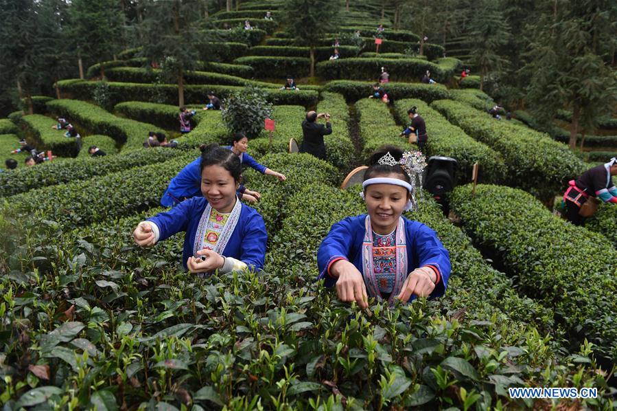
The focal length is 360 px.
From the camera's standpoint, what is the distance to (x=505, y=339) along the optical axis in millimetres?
1838

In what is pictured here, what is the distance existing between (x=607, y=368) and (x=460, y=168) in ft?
19.9

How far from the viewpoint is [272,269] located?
369 centimetres

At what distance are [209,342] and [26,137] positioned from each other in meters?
28.4

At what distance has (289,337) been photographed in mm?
1549

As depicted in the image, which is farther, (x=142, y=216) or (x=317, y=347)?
(x=142, y=216)

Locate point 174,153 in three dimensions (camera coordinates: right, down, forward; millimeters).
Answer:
(-3751, -1452, 10062)

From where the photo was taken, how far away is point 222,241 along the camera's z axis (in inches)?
113

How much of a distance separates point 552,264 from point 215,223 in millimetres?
4323

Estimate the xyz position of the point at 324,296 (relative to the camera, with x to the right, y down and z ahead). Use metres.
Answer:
(0.09, 0.51, 2.03)

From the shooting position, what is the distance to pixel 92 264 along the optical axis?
86.3 inches

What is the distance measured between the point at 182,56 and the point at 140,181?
44.8 ft

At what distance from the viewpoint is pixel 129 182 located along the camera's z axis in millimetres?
6613

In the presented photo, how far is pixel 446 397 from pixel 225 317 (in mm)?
1025

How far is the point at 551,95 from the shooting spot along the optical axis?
1695 centimetres

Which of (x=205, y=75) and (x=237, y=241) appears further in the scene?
(x=205, y=75)

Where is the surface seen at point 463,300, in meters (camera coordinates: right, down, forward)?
(1.39, 0.85, 3.21)

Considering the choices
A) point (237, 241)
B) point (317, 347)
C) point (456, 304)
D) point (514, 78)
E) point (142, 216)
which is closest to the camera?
point (317, 347)

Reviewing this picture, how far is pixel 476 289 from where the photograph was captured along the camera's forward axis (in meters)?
3.95

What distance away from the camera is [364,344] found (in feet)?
4.98

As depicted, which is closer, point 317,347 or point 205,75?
point 317,347

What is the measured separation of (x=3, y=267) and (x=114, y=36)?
30020mm

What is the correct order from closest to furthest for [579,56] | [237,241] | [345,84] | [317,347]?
[317,347] → [237,241] → [579,56] → [345,84]
